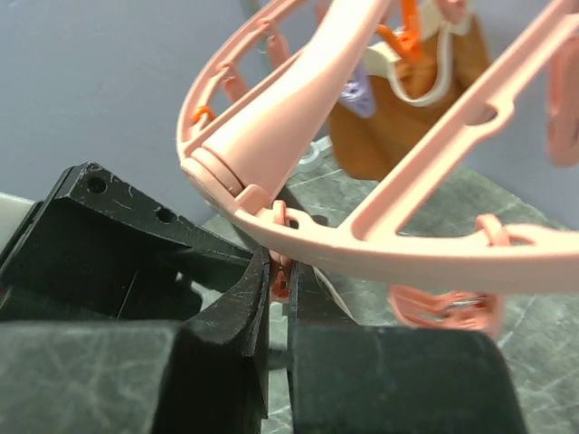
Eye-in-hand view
true distance the surface at (x=495, y=193) to the surface at (x=294, y=369): 23.5 inches
the surface at (x=168, y=364) distance from the surface at (x=309, y=245): 2.9 inches
the surface at (x=309, y=245) distance to camera: 4.1 inches
the surface at (x=42, y=61) z distance from camera: 16.6 inches
the surface at (x=495, y=193) camera range: 21.4 inches
